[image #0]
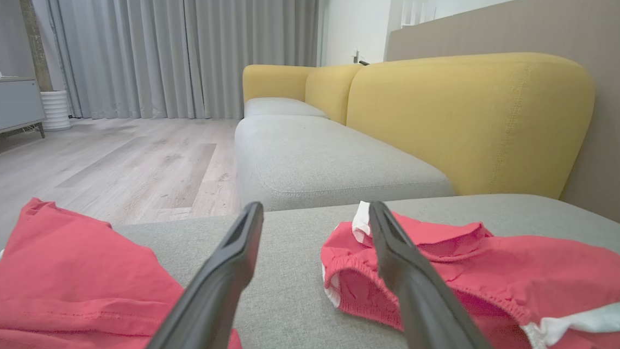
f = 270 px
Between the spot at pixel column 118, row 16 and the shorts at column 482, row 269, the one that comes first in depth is the shorts at column 482, row 269.
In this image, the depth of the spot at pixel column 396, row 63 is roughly 1.2 m.
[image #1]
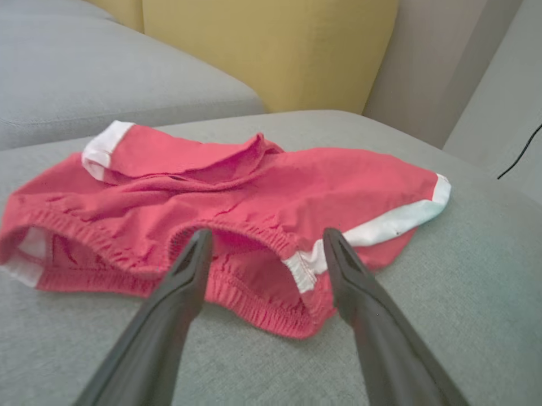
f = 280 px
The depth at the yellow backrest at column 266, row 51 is 0.7 m.
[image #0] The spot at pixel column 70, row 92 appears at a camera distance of 3.0 m.
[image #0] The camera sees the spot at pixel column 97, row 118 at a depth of 3.1 m.
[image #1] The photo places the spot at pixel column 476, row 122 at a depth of 0.9 m.
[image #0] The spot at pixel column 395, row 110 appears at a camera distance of 1.1 m.
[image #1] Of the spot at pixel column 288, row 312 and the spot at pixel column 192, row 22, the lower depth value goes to the spot at pixel column 288, row 312.
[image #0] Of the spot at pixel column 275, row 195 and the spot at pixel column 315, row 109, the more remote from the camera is the spot at pixel column 315, row 109.
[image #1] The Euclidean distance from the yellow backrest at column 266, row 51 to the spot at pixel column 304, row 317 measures 0.7 m.
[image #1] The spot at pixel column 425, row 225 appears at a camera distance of 0.3 m.
